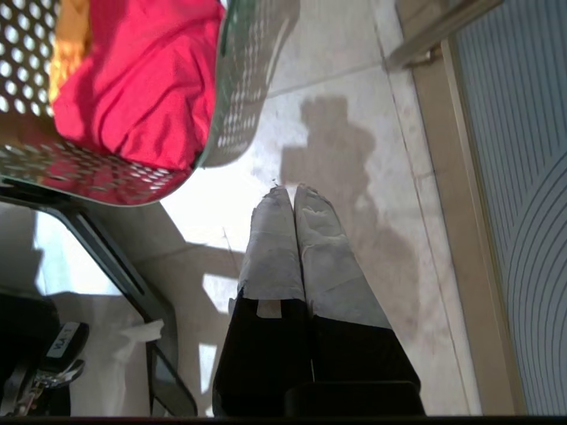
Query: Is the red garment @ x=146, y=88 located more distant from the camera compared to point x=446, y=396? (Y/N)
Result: N
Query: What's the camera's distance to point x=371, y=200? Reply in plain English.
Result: Looks like 0.668 m.
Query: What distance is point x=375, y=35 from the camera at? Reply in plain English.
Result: About 0.640 m.
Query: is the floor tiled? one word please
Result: yes
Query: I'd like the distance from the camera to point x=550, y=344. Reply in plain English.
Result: Roughly 0.502 m from the viewpoint.
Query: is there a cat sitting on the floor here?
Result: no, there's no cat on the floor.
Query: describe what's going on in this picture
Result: a gripper with two grey-wrapped fingers points out over a pale tiled floor, casting a shadow ahead of it. a green basket with holes in its sides holds bright red and orange-yellow fabric at the upper left. a panel with curved line patterns and a tan frame runs along the right side.
